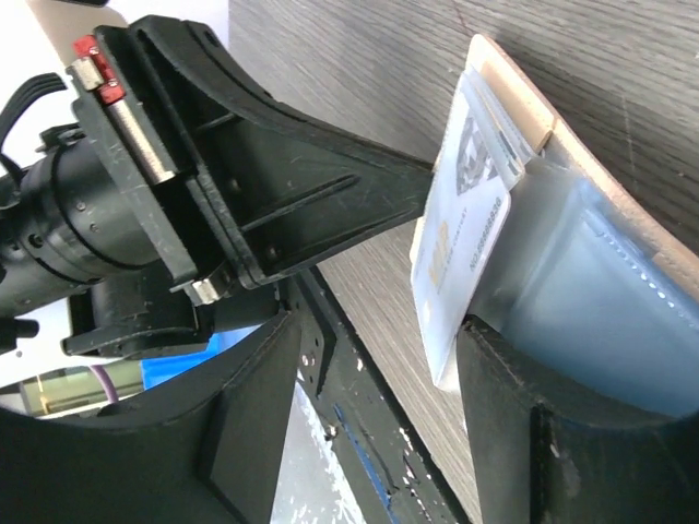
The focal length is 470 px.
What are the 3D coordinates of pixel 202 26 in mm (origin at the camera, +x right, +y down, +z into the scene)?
(-57, -92, 189)

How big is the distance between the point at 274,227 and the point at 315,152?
1.33 inches

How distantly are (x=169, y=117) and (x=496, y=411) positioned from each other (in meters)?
0.140

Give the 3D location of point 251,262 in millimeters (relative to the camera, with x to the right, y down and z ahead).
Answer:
(-36, 0, 182)

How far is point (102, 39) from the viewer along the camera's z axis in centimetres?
15.0

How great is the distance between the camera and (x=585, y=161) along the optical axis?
4.40 inches

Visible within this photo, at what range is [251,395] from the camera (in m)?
0.096

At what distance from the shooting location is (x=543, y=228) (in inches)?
4.62

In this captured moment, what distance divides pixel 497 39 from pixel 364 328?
0.178 metres

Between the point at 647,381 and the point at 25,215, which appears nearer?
the point at 647,381

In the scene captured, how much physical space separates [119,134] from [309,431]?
12.13 inches

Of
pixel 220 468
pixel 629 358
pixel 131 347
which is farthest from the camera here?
pixel 131 347

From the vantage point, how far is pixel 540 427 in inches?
2.65

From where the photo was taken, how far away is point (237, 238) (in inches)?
7.02

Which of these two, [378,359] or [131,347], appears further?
[131,347]

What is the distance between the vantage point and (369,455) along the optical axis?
0.302 m

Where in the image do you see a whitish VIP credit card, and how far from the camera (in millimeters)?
(460,257), 137 millimeters

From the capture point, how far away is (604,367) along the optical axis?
10.6cm
